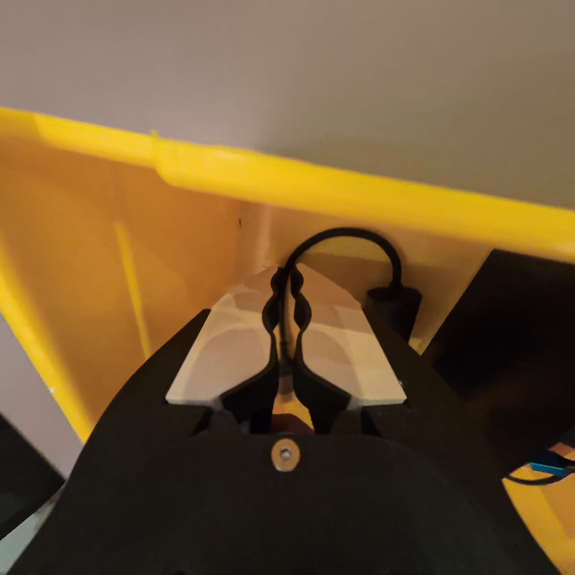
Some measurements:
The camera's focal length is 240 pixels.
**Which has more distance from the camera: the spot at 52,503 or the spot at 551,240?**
the spot at 52,503

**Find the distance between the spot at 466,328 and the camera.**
12.5 cm

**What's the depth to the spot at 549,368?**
8.2 cm

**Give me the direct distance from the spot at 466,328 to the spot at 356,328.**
7.9 cm

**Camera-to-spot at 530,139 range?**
9.9 cm

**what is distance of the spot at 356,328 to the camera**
8.5 cm

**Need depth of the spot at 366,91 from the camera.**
10.0 cm

